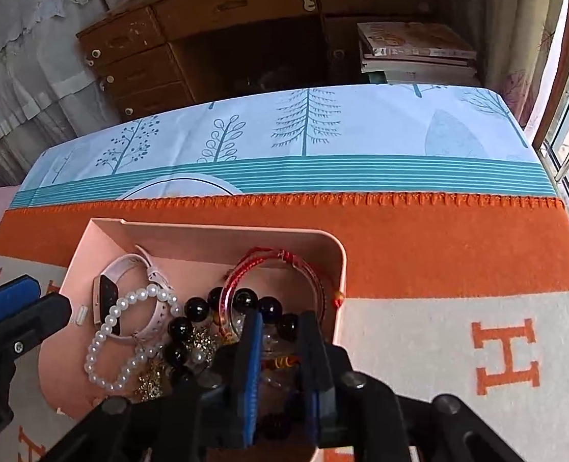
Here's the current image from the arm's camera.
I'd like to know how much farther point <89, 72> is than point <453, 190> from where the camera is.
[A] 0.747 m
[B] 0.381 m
A
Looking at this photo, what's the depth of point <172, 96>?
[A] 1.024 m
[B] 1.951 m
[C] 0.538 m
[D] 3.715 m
A
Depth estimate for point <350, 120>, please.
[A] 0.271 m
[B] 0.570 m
A
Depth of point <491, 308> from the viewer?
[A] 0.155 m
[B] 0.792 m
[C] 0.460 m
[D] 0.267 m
A
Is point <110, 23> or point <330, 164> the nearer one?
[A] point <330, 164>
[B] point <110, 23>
A
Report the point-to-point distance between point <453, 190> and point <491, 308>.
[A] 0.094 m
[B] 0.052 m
A
